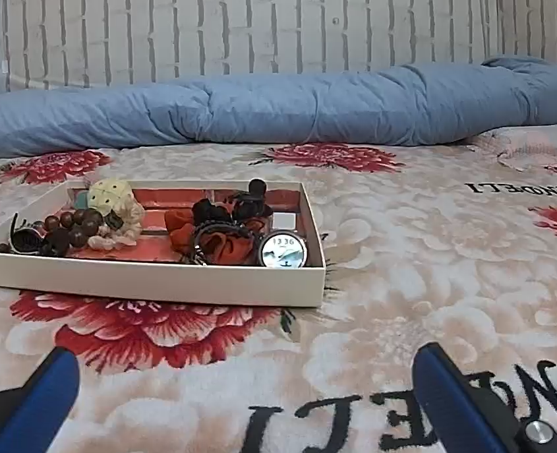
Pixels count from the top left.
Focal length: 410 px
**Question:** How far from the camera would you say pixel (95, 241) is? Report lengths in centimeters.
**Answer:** ~38.2 centimeters

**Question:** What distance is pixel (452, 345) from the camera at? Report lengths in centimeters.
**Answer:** ~25.9 centimeters

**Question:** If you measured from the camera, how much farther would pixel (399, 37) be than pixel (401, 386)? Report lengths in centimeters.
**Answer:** ~103.9 centimeters

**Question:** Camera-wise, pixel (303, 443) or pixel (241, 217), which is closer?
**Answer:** pixel (303, 443)

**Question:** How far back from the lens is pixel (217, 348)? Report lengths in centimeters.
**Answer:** ~26.7 centimeters

